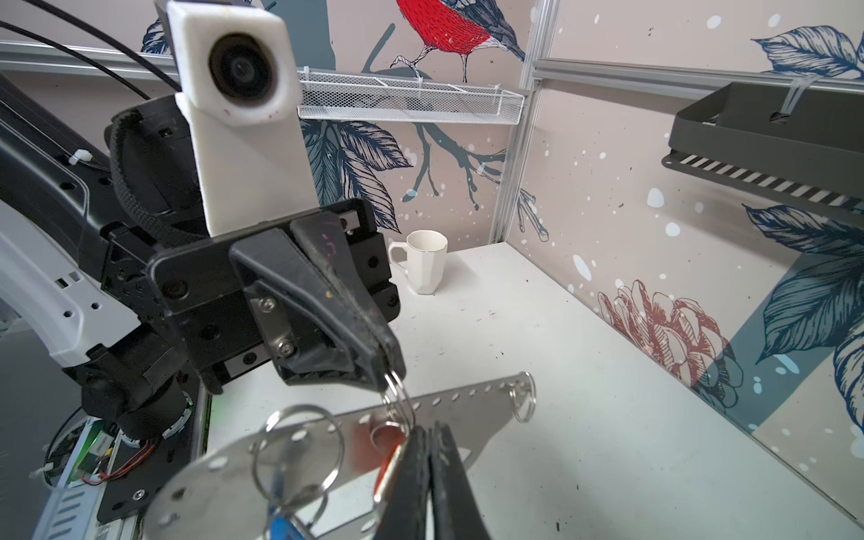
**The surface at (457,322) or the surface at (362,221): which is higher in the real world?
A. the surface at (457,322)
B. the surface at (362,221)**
B

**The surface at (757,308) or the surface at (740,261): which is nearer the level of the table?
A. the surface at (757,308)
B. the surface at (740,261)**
A

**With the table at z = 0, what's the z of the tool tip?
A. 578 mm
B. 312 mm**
B

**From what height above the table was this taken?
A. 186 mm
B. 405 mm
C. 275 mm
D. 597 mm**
B

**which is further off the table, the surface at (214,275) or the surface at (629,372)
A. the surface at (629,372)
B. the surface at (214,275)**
B

